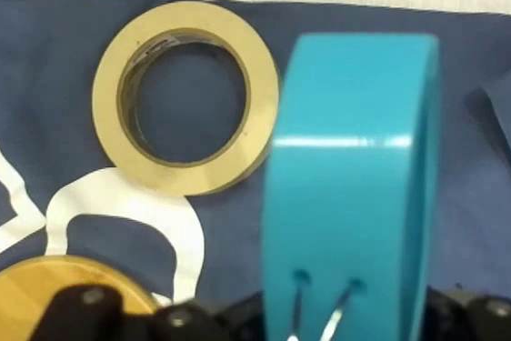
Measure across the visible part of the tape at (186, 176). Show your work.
True size ≈ 11.1 cm
Edges: (180, 197), (189, 1)
Apparent size = √((189 - 180)² + (197 - 1)²) = 196 px
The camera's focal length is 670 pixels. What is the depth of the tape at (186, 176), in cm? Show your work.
Depth = focal length · true size / apparent size = 670 · 11.1 / 196 = 37.9 cm
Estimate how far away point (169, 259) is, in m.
0.398
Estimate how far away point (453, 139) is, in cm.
36.8
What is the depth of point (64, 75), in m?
0.420
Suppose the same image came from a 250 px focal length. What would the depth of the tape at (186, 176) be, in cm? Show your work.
Depth = focal length · true size / apparent size = 250 · 11.1 / 196 = 14.2 cm
